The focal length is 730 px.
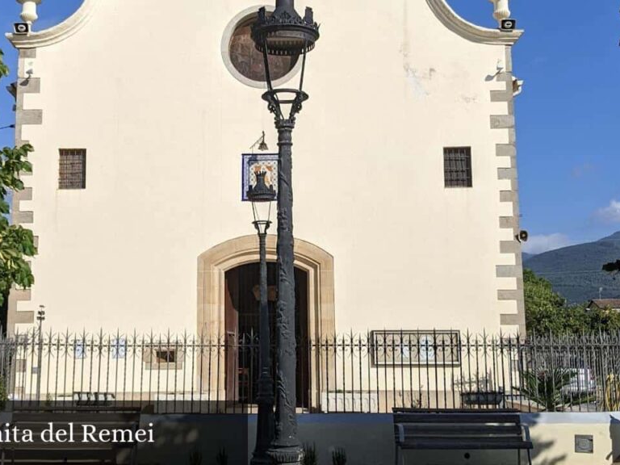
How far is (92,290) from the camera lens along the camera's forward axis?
13.2 metres

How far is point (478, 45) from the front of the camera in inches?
549

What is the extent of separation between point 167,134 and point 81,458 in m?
6.39

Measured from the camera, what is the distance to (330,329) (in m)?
13.2

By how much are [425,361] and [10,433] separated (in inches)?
270

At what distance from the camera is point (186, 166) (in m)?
13.6

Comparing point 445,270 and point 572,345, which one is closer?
point 572,345

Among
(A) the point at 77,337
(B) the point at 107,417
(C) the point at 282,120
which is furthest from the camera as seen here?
(A) the point at 77,337

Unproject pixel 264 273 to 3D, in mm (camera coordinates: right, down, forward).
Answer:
(-636, 568, 10192)

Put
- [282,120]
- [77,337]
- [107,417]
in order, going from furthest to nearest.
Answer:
[77,337]
[107,417]
[282,120]

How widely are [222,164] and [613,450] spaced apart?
7.91 metres

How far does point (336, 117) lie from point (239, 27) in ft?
8.63

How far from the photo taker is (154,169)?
13.6m

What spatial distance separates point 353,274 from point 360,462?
4225 millimetres

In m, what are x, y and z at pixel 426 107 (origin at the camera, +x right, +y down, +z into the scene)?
(2.17, -2.33, 13.78)

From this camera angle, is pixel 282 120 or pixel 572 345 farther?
pixel 572 345

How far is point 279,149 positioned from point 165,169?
7604 millimetres

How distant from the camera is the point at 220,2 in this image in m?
14.1

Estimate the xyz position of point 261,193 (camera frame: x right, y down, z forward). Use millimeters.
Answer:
(-683, -547, 10213)

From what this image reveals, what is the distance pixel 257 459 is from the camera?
6056mm

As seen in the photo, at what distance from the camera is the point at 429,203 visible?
13547 millimetres

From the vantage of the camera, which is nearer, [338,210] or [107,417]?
[107,417]

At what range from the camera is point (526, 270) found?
54.4 m
